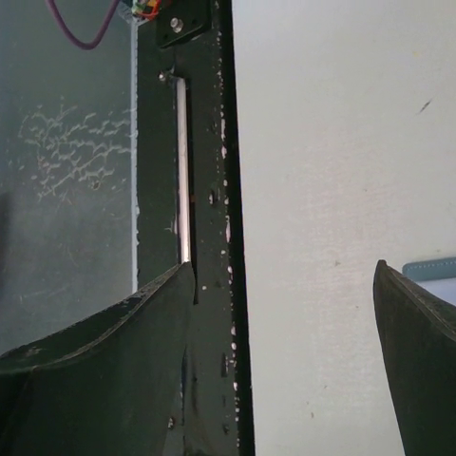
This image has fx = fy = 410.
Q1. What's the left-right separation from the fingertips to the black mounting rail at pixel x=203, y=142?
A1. left by 0.079 m

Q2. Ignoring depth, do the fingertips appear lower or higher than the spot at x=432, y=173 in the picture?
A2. lower

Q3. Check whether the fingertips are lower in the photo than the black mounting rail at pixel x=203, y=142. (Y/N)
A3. Y

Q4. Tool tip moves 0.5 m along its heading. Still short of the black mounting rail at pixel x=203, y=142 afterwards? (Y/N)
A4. N

